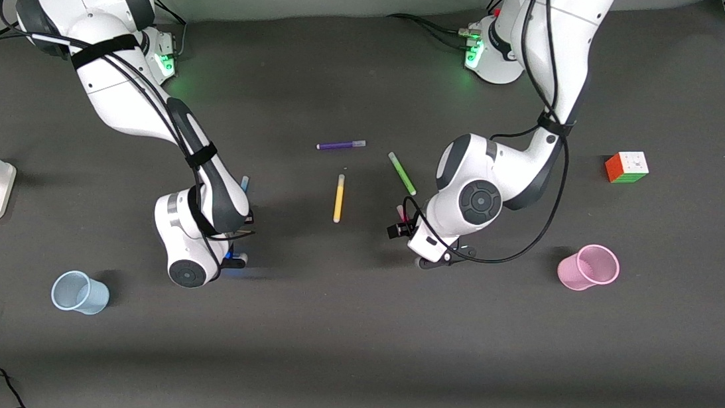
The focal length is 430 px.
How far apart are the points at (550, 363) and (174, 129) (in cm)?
92.8
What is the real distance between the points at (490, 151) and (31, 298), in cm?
108.9
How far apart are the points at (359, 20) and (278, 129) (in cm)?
44.6
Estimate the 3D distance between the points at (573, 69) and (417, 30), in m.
0.765
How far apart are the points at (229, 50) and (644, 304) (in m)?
1.274
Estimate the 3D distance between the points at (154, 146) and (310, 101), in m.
0.452
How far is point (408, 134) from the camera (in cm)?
118.3
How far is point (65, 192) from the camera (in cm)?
116.8
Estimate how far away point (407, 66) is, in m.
1.262
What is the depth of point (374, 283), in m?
1.047
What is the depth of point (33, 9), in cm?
66.8
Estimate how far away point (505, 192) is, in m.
0.728
